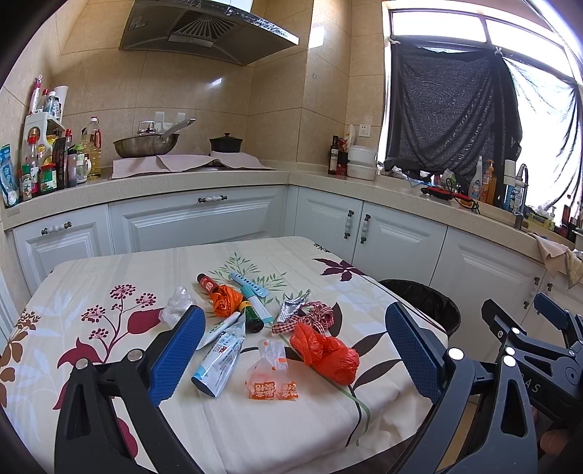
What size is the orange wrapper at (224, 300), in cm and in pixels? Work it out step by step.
Actual size ≈ 4.1 cm
Edge pixels: (216, 291), (235, 311)
Size in the image = √((235 - 216)² + (311 - 291)²) = 28 px
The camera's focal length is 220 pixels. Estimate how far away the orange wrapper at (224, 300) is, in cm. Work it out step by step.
Depth = focal length × actual size / size in the image = 220 × 4.1 / 28 = 32.2 cm
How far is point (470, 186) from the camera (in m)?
0.929
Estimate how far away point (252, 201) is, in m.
0.937
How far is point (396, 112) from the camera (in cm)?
115.8
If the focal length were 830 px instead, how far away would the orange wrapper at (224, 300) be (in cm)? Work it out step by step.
Depth = focal length × actual size / size in the image = 830 × 4.1 / 28 = 121.5 cm
